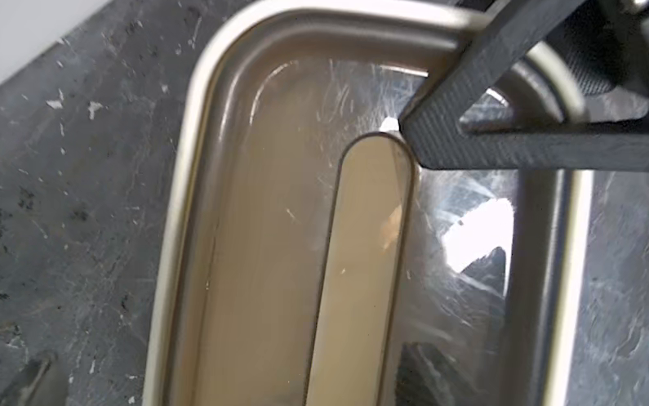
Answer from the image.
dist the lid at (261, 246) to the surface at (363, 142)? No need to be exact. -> 0.04 metres
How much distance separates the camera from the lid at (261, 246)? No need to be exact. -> 0.18 metres
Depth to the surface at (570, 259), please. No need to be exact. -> 0.17 metres
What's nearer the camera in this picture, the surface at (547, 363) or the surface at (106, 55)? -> The surface at (547, 363)
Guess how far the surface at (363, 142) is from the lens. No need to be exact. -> 0.18 metres
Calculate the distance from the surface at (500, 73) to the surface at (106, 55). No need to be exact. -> 0.27 metres
